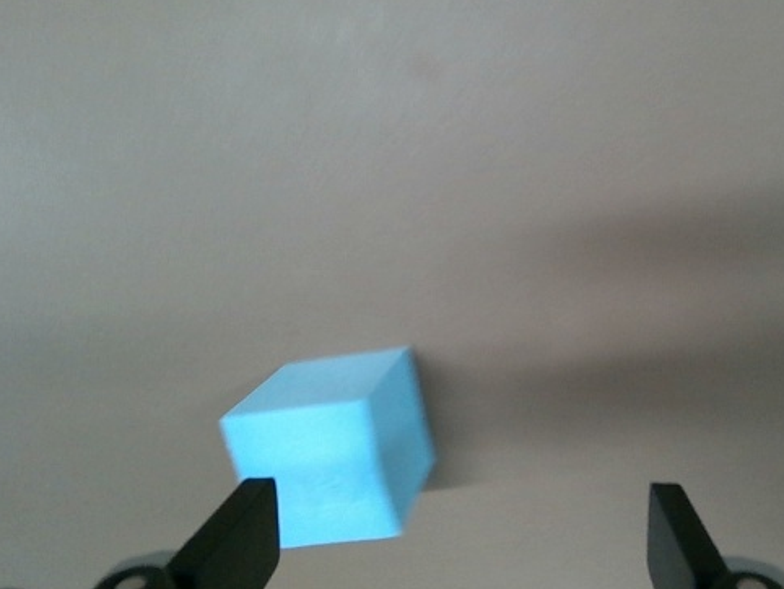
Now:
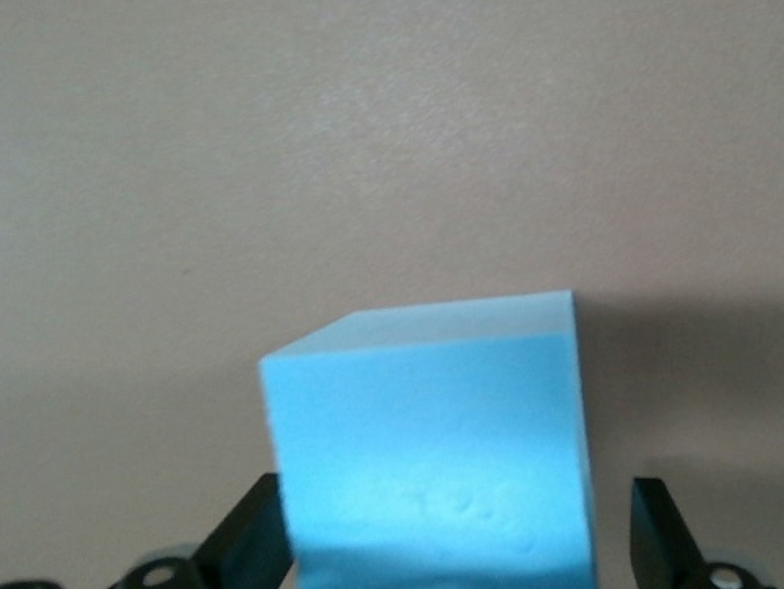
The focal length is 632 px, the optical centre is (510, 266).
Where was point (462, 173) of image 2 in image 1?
[321, 294]
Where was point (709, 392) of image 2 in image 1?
[471, 409]
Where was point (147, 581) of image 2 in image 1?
on the gripper
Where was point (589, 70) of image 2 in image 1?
[385, 234]
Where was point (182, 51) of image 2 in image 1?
[154, 231]
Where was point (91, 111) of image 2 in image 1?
[108, 267]
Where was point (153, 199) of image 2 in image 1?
[150, 315]
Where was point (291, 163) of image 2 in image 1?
[225, 292]
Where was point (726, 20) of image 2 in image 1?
[458, 203]
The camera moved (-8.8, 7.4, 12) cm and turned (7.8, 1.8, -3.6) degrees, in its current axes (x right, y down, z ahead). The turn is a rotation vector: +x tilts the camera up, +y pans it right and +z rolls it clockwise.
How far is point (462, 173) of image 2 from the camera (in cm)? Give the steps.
In image 1: (321, 294)
Lens distortion: small
Without the rotation = (321, 294) rotated by (-7.8, -1.8, 3.6) degrees = (292, 369)
Disparity in y = 369 - 173 = 196 px
Pixels from centre = 369 - 266 = 103 px
Depth = (focal length × move down - pixels from centre × move ahead) / disparity = (632 × 7.4 - 103 × 12) / 196 = (4676.8 - 1236) / 196 = 3440.8 / 196 = 17.6 cm
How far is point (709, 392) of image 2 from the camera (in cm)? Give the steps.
In image 1: (471, 409)
Lens distortion: small
Without the rotation = (471, 409) rotated by (-7.8, -1.8, 3.6) degrees = (437, 500)
Disparity in x = 437 - 709 = -272 px
Pixels from centre = 437 - 510 = -73 px
Depth = (focal length × move right - pixels from centre × move ahead) / disparity = (632 × (-8.8) - (-73) × 12) / (-272) = (-5561.6 - (-876)) / (-272) = -4685.6 / (-272) = 17.2 cm
